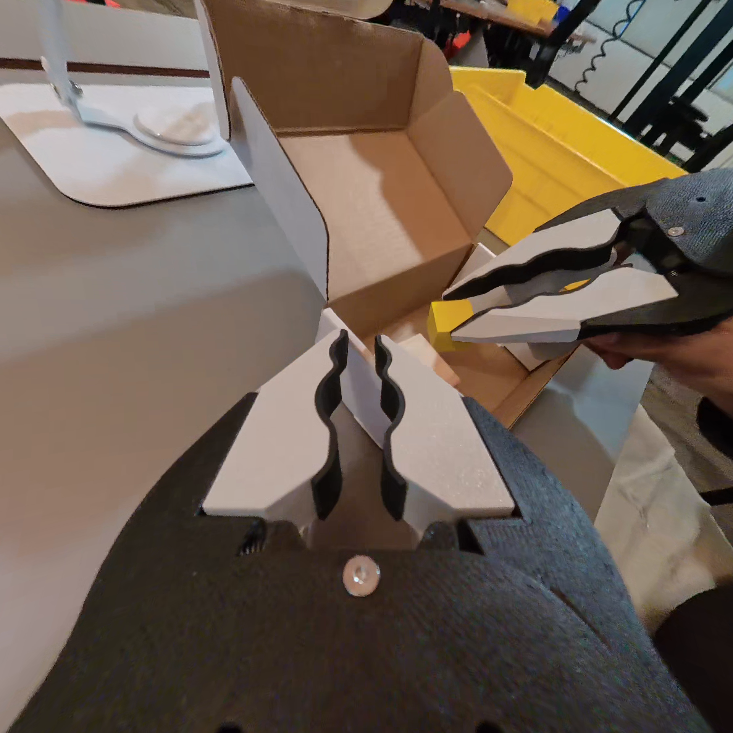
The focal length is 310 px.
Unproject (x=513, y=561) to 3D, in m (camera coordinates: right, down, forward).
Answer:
(0.027, 0.035, 0.056)

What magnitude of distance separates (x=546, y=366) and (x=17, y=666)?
297 mm

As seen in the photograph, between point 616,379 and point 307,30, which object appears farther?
point 616,379

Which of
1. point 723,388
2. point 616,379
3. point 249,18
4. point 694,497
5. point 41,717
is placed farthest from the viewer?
point 694,497

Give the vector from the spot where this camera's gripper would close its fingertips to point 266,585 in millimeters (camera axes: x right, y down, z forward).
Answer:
(-16, 49, -104)

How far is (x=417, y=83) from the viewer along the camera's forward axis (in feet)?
0.678

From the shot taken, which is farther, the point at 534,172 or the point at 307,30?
the point at 534,172

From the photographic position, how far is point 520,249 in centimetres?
18.5

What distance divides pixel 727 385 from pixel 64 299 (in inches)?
15.23

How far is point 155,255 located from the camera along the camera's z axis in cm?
21.1

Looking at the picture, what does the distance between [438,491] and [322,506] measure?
2.7 centimetres

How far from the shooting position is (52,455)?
0.138 meters

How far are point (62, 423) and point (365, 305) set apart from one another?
0.161 meters

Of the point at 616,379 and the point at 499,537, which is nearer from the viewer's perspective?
the point at 499,537

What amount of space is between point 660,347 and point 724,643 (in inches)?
8.27

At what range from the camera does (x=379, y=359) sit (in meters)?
0.126

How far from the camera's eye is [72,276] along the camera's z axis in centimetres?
18.5

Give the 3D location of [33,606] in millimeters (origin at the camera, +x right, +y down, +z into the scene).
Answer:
(-122, 88, 113)

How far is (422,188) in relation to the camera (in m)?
0.223

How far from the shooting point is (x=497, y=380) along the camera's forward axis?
24.0 centimetres

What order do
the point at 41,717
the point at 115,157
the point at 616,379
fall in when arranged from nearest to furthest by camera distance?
the point at 41,717 → the point at 115,157 → the point at 616,379

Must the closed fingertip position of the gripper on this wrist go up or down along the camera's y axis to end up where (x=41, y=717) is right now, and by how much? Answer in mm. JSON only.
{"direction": "down", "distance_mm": 60}

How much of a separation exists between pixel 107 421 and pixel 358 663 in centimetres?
16.8

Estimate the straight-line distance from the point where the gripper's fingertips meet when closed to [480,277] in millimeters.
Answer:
86

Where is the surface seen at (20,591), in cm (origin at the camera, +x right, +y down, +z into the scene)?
(-12.8, 8.3, 11.4)

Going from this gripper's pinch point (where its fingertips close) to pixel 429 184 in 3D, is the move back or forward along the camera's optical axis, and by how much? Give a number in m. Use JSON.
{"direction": "forward", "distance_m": 0.076}

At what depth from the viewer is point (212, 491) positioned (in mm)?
67
